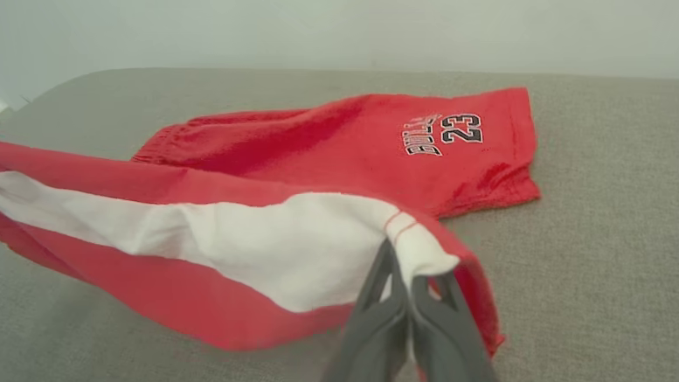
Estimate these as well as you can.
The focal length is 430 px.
In the depth comparison of pixel (x=543, y=271) and pixel (x=468, y=45), the closer one is pixel (x=543, y=271).
distance from pixel (x=402, y=49) to pixel (x=148, y=22) is roughly 17.8 inches
The depth of pixel (x=116, y=211) is 9.1 inches.
Pixel (x=62, y=29) sits 36.3 inches from the camera.
Between pixel (x=600, y=322) and pixel (x=402, y=49), the one more in the foreground is pixel (x=600, y=322).
Pixel (x=62, y=29) and pixel (x=116, y=211) sit about 33.6 inches from each other.
Pixel (x=543, y=271) and pixel (x=468, y=45) are 17.4 inches apart.
